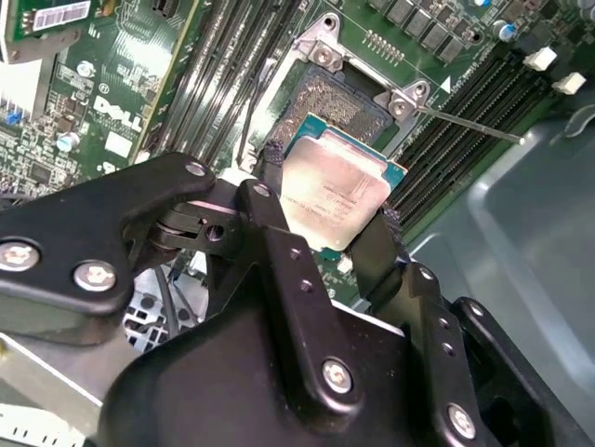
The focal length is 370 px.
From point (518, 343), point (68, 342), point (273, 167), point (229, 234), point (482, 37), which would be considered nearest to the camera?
point (68, 342)

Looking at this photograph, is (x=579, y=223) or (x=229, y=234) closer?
(x=229, y=234)

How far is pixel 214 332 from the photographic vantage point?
0.07 metres

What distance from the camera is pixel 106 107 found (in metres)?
0.20

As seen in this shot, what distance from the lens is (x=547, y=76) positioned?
6.61 inches

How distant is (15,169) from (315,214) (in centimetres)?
19.5

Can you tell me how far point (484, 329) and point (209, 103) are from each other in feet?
0.52

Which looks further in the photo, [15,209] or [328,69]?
[328,69]

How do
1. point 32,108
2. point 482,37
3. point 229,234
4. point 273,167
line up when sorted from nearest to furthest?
1. point 229,234
2. point 273,167
3. point 482,37
4. point 32,108

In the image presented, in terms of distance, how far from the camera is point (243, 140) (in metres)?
0.20

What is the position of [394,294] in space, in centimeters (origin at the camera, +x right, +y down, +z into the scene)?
(3.2, 2.4, 11.9)

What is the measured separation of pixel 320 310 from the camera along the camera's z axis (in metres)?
0.07

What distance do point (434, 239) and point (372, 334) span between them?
0.510 feet

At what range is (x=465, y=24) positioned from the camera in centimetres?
16.7

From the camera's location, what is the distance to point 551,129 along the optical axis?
0.614 ft

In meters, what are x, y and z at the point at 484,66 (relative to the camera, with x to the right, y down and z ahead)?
(0.090, -0.074, 0.175)

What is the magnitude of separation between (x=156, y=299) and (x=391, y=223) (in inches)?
9.18

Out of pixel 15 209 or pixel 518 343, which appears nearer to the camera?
pixel 15 209

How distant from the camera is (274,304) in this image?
7.3cm

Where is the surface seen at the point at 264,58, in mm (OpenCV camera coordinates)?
(-15, -79, 178)

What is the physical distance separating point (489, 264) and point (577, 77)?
92 mm

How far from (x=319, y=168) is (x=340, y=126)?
6.7 cm

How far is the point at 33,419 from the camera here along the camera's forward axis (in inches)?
9.34
